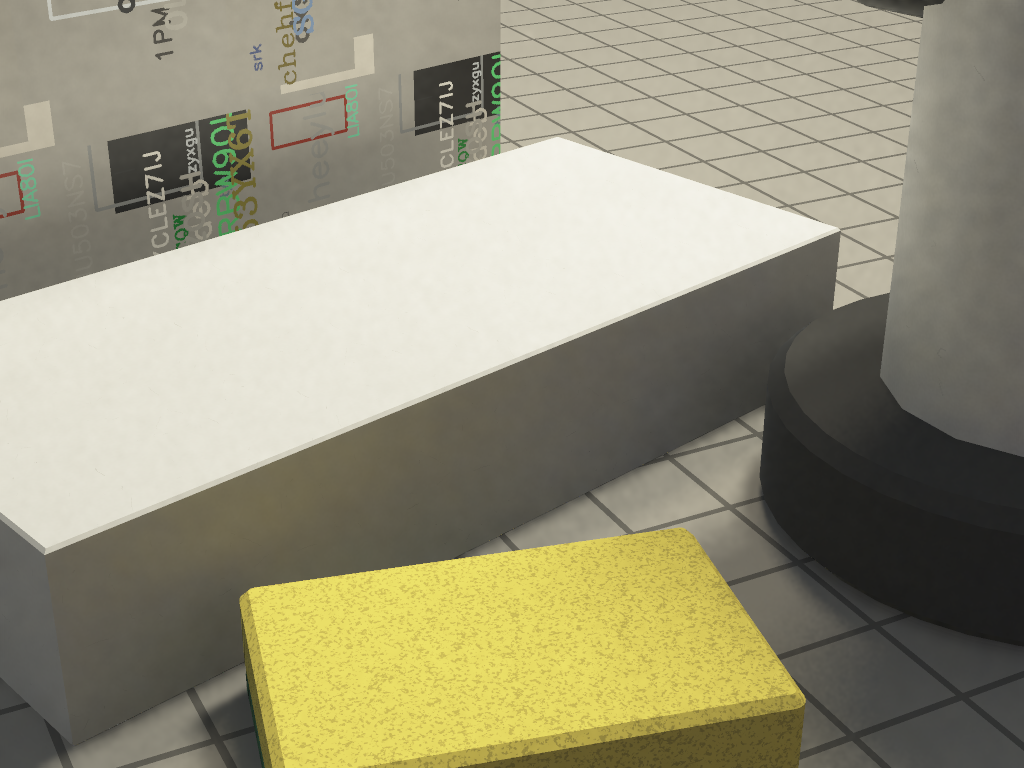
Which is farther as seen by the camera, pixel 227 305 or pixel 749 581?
pixel 227 305

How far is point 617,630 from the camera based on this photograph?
1.052ft

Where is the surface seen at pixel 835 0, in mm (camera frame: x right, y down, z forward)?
(186, -221, 919)

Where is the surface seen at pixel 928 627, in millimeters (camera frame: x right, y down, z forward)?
(96, 56, 366)

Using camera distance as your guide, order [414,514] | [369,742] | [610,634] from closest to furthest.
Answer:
[369,742] → [610,634] → [414,514]

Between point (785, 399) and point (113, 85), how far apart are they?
0.211m

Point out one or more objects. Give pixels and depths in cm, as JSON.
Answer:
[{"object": "box", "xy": [361, 399], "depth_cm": 36.3}]

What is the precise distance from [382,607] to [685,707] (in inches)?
2.65

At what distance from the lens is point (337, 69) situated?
19.91 inches

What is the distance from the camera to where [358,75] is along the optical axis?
20.16 inches

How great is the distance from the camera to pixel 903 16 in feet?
2.904

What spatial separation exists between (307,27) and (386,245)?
0.089m

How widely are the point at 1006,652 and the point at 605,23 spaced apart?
575 mm

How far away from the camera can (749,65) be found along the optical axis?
2.604 feet

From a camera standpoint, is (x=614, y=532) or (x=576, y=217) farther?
(x=576, y=217)

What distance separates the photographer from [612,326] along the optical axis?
15.86 inches

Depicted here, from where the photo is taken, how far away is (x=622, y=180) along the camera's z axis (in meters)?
0.497

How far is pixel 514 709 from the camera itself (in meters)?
0.298
